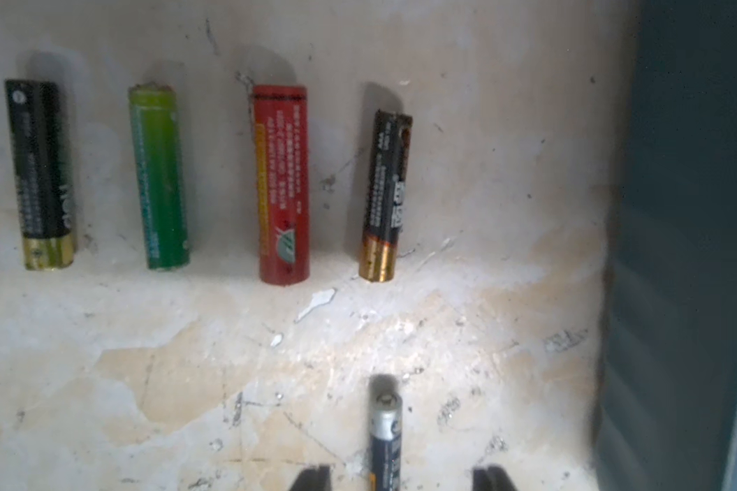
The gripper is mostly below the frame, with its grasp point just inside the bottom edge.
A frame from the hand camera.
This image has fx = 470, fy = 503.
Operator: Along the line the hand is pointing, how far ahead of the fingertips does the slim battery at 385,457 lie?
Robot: ~4 centimeters
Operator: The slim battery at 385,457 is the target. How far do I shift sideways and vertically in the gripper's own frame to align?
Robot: left by 1 centimeter, down by 4 centimeters
